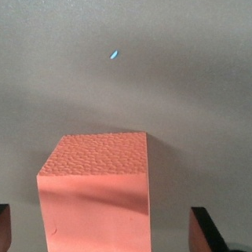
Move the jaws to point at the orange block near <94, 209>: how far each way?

0.3 cm left; 0.7 cm up

